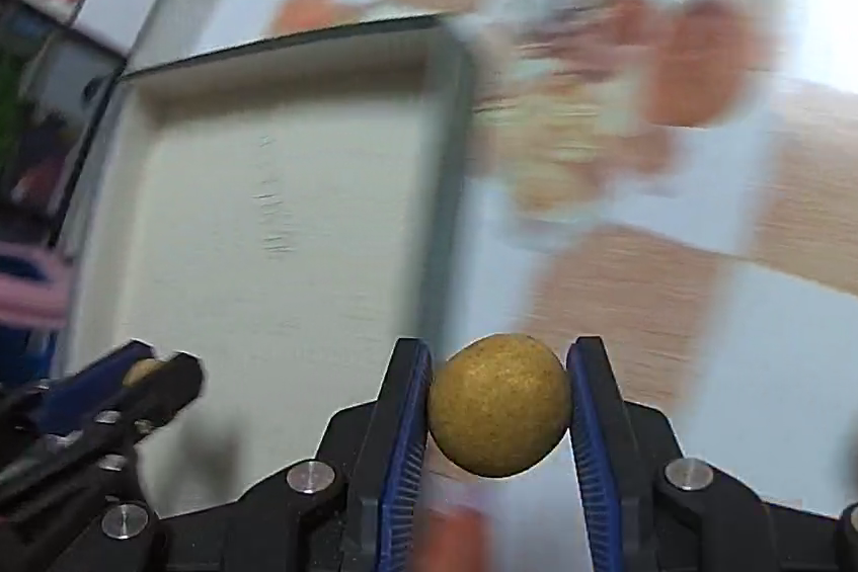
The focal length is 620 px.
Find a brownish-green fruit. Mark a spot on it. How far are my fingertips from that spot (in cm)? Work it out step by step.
Where the fingertips would meet: pixel (500, 373), depth ~ 12.9 cm
Brownish-green fruit: pixel (501, 399), depth ~ 10.2 cm
Ahead = object depth - fingertip depth = 10.2 - 12.9 = -2.7 cm
Right of the fingertips ~ 0.0 cm
Down from the fingertips ~ -0.3 cm
Distance = sqrt(ahead**2 + right**2 + down**2) = sqrt((-2.7)**2 + 0.0**2 + (-0.3)**2) = 2.7 cm
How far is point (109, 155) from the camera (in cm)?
28.3
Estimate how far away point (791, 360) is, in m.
0.168
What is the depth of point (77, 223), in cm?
129.7
